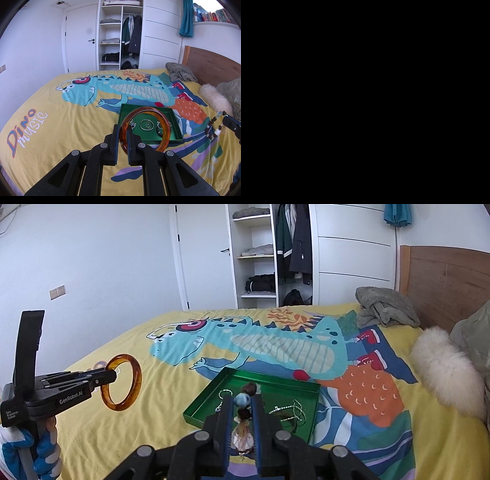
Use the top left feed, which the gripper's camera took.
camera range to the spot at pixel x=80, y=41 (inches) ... 65.1
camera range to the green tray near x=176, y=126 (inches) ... 15.8
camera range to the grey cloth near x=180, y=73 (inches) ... 28.9
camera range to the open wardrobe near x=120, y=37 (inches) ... 49.8
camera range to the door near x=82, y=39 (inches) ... 63.9
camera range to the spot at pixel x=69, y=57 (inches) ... 73.4
